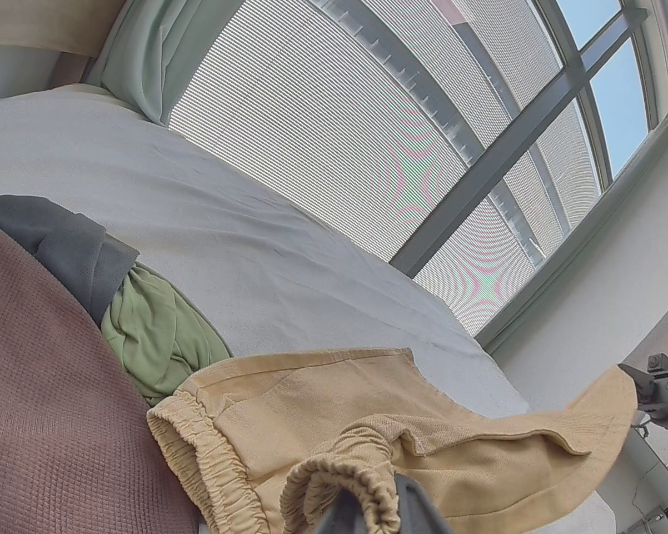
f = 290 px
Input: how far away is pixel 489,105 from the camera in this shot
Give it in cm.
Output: 130cm
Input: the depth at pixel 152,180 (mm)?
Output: 455mm
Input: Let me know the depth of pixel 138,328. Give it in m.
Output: 0.18m
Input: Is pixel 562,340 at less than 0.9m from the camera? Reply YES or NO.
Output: NO
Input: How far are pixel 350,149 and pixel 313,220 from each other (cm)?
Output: 38cm
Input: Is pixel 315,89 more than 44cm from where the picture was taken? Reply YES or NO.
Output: YES
